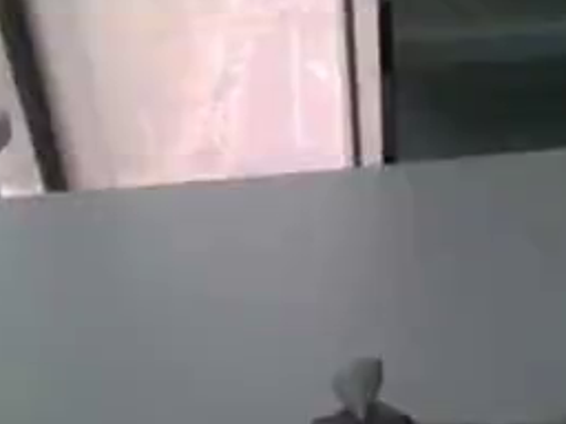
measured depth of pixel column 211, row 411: 286 millimetres
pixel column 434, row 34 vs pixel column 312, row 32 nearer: Pixel column 434, row 34
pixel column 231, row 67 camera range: 1585 millimetres
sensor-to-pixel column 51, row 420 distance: 292 millimetres
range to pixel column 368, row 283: 354 millimetres
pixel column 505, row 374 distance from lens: 286 millimetres
